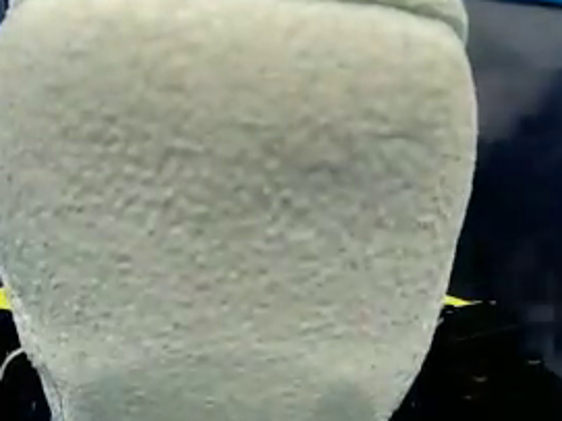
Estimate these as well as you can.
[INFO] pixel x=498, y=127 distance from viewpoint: 22.8 cm
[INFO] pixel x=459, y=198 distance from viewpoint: 5.7 cm
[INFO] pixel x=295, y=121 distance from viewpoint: 4.6 cm
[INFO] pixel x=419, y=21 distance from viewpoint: 4.7 cm
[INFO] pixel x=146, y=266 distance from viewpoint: 5.1 cm
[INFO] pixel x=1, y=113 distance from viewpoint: 4.3 cm
